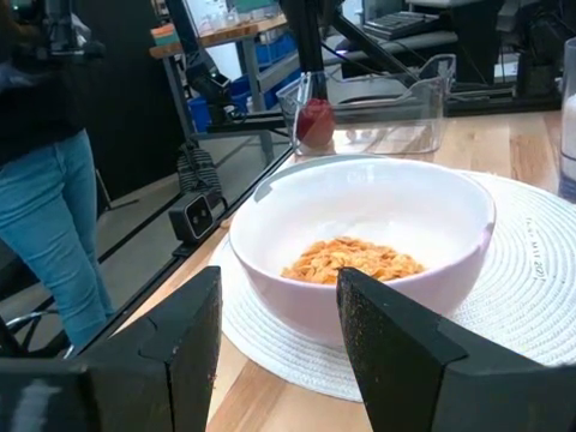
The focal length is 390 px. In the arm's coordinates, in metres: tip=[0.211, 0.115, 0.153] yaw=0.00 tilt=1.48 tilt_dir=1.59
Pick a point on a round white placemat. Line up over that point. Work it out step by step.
Round white placemat: at (543, 305)
Spot straight below the gripper: below the picture
Offset right in the picture ≈ 0.177 m
Offset up in the picture ≈ 0.139 m
Picture right, in the arm's axes = (cos(yaw), sin(yaw)) = (cos(0.00), sin(0.00)) = (1.000, 0.000)
Picture up, in the arm's axes = (-sin(yaw), cos(yaw)) = (0.000, 1.000)
Move = offset right · picture right + offset up · picture up = 0.177 · (1.000, 0.000) + 0.139 · (0.000, 1.000) = (0.177, 0.139) m
Goal = tip + move = (0.211, 0.115) + (0.177, 0.139) = (0.388, 0.254) m
Length of the move = √(0.177² + 0.139²) = 0.225 m
Lined up already (within 0.02 m)? 0.225 ≥ 0.02, so no
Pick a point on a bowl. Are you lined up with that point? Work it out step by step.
Bowl: at (409, 205)
Spot straight below the gripper: below the picture
Offset right in the picture ≈ 0.109 m
Offset up in the picture ≈ 0.214 m
Picture right, in the arm's axes = (cos(yaw), sin(yaw)) = (cos(0.00), sin(0.00)) = (1.000, 0.000)
Picture up, in the arm's axes = (-sin(yaw), cos(yaw)) = (0.000, 1.000)
Move = offset right · picture right + offset up · picture up = 0.109 · (1.000, 0.000) + 0.214 · (0.000, 1.000) = (0.109, 0.214) m
Goal = tip + move = (0.211, 0.115) + (0.109, 0.214) = (0.320, 0.329) m
Length of the move = √(0.109² + 0.214²) = 0.240 m
Lined up (within 0.02 m)? 0.240 ≥ 0.02, so no
